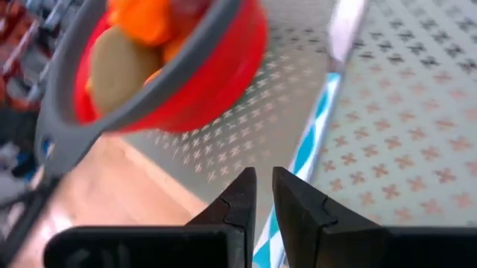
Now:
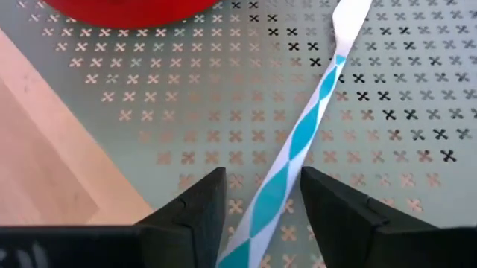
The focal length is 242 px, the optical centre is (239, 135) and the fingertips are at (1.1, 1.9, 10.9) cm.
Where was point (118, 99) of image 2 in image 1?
[219, 174]
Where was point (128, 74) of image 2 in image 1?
[219, 154]
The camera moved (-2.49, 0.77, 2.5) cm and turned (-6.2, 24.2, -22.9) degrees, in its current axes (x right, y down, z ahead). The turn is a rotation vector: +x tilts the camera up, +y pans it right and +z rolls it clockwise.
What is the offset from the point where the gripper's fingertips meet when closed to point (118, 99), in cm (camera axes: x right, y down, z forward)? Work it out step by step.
Same point in image 1: (219, 174)
Lens distortion: small
Corrected for the turn = (219, 174) rotated by (6.2, -24.2, 22.9) degrees = (98, 117)
Parallax in x = 98 - 118 = -20 px
Pixels from centre = 98 - 239 = -141 px
Depth = (focal length * move right - pixels from centre * move ahead) / parallax = (242 * (-2.49) - (-141) * 2.5) / (-20) = (-602.58 - (-352.5)) / (-20) = -250.08 / (-20) = 12.5 cm
Right of the camera = (x - centre x) * depth / focal length = (118 - 239) * 12.5 / 242 = -6.2 cm
Down from the camera = (y - centre y) * depth / focal length = (99 - 135) * 12.5 / 242 = -1.9 cm
Offset = (right, down, depth) - fingertips = (-6.2, -1.9, 12.5) - (1.1, 1.9, 10.9) = (-7.3, -3.8, 1.6) cm
If I closed now, would that point be between the fingertips? no
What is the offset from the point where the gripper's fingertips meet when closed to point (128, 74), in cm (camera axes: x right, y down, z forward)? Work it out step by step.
Same point in image 1: (219, 154)
Lens distortion: small
Corrected for the turn = (219, 154) rotated by (6.2, -24.2, 22.9) degrees = (107, 96)
Parallax in y = 96 - 74 = 22 px
Pixels from centre = 96 - 135 = -39 px
Depth = (focal length * move down - pixels from centre * move ahead) / parallax = (242 * 0.77 - (-39) * 2.5) / 22 = (186.34 - (-97.5)) / 22 = 283.84 / 22 = 12.9 cm
Right of the camera = (x - centre x) * depth / focal length = (128 - 239) * 12.9 / 242 = -5.9 cm
Down from the camera = (y - centre y) * depth / focal length = (74 - 135) * 12.9 / 242 = -3.3 cm
Offset = (right, down, depth) - fingertips = (-5.9, -3.3, 12.9) - (1.1, 1.9, 10.9) = (-7.0, -5.2, 2.0) cm
If I closed now, would that point be between the fingertips? no
